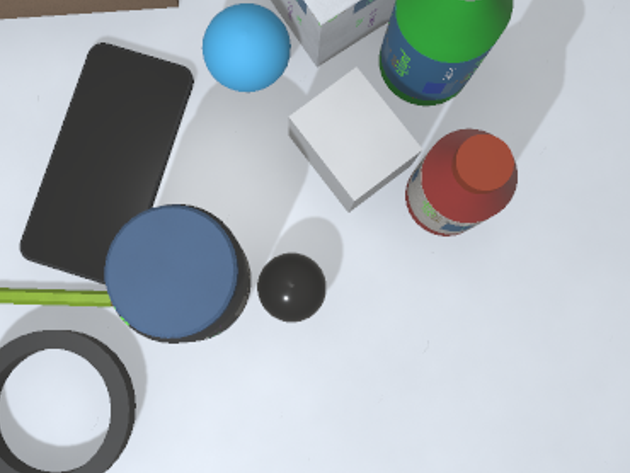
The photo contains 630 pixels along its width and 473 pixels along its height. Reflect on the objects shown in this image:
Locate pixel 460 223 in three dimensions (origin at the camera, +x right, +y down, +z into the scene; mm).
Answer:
(83, -8, 519)

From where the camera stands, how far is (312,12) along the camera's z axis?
1.678ft

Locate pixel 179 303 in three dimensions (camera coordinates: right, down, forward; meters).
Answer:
(-0.071, 0.035, 0.470)

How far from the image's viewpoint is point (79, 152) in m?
0.577

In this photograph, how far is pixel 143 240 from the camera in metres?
0.472

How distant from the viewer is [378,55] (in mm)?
598

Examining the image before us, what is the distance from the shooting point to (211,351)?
575 mm

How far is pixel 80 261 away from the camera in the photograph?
0.570 metres

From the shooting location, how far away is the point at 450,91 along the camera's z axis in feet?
1.850

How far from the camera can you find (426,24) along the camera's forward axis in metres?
0.472

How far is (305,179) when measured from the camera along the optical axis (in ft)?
1.929
